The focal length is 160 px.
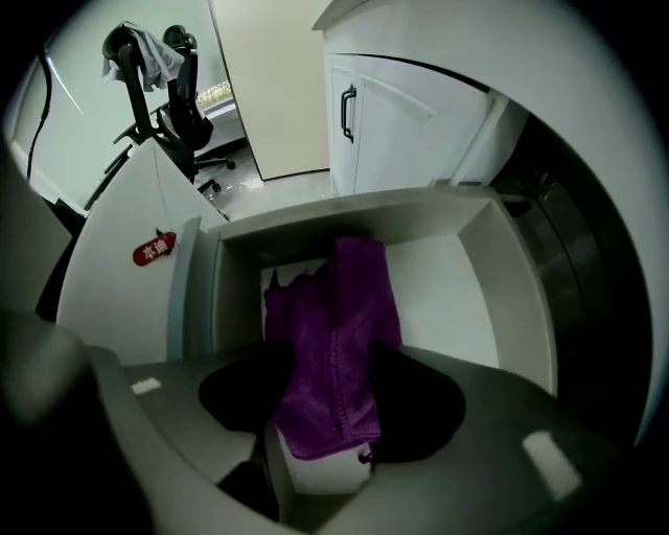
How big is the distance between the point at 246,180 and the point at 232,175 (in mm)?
211

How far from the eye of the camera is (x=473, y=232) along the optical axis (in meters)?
0.12

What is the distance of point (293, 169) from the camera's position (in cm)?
94.1

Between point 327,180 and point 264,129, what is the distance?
49.4 cm

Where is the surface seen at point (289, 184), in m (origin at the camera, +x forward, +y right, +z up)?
(0.960, -0.289, 0.539)

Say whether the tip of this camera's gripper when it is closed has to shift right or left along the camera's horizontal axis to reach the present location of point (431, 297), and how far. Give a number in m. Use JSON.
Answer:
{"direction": "right", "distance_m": 0.094}

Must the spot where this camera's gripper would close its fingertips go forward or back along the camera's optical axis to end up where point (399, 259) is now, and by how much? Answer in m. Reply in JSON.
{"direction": "forward", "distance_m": 0.031}

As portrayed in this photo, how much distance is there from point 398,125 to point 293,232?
0.602 feet

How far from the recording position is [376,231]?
118 millimetres

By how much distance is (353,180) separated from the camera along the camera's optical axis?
0.40m

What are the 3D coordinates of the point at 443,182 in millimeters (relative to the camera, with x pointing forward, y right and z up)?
(119, 103, 77)

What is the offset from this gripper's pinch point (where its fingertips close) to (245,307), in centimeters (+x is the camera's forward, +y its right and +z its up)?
(0.8, -6.3, 1.9)

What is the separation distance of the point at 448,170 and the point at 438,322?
13.3cm

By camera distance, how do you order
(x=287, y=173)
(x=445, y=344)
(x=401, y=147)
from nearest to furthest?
(x=445, y=344), (x=401, y=147), (x=287, y=173)

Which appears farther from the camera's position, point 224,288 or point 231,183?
point 231,183

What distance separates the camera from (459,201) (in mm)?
96

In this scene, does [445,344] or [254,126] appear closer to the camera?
[445,344]

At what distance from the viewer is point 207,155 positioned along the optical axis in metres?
1.17

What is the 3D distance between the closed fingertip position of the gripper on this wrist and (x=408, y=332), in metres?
0.07

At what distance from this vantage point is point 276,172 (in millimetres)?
944

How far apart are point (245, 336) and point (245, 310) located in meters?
0.02

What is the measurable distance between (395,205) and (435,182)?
0.07m

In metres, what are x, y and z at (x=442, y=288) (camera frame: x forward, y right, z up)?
(0.126, 0.100, -0.021)

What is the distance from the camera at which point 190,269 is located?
2.93 inches

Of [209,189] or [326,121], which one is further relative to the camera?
[209,189]

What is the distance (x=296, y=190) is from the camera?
36.78 inches

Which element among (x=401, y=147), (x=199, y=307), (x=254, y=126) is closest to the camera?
(x=199, y=307)
